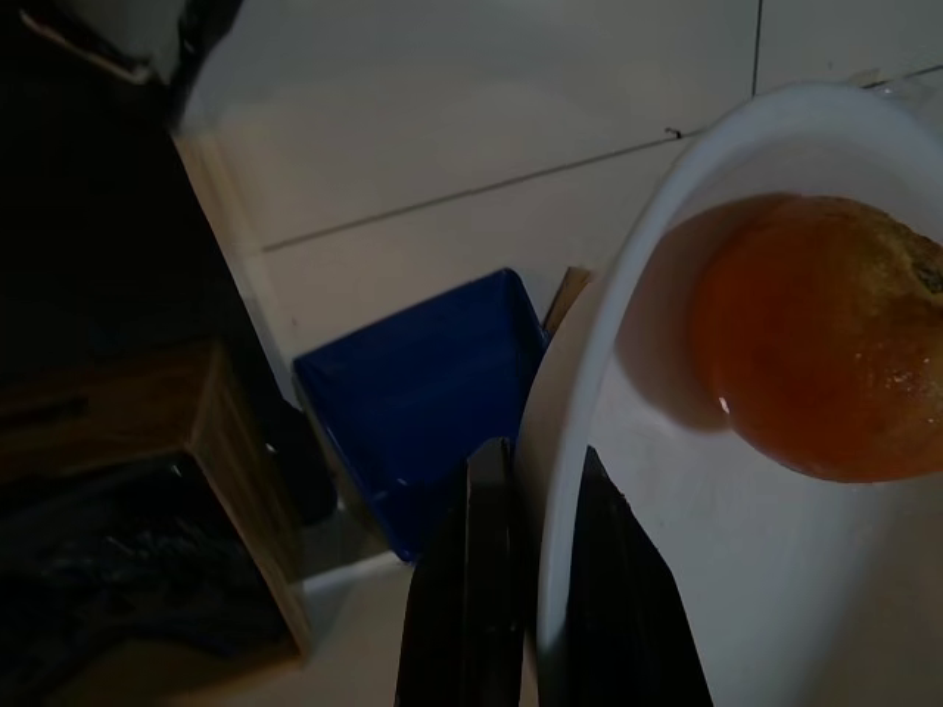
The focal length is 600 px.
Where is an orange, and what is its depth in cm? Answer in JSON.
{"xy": [825, 339], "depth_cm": 11.0}
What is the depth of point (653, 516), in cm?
13.4
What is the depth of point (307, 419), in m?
0.781
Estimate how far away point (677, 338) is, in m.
0.133
